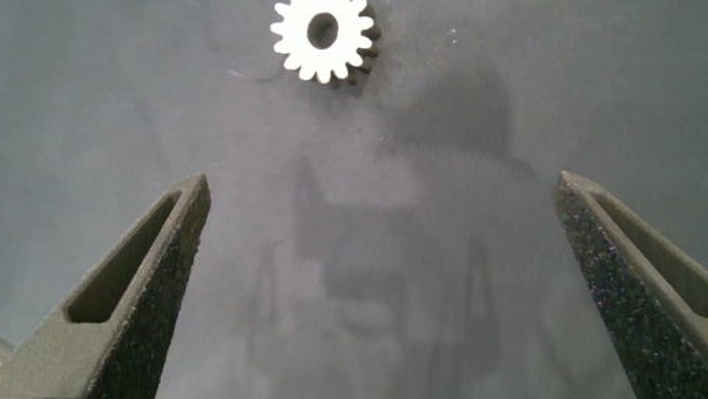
Give me the depth of the spot at [76, 114]. I need it in millimetres.
Answer:
242 mm.
400 mm — is the spot at [528, 76] closer than that to the camera? (yes/no)
Answer:
Yes.
From where this photo was taken, how far away is the spot at [330, 398] in millimetres?
Answer:
248 mm.
What's the camera's distance to the spot at [282, 396] in millimetres?
Answer:
254 mm.
Give me the range from the camera to the spot at [481, 150]. I need it in millimetres.
Answer:
205 mm.
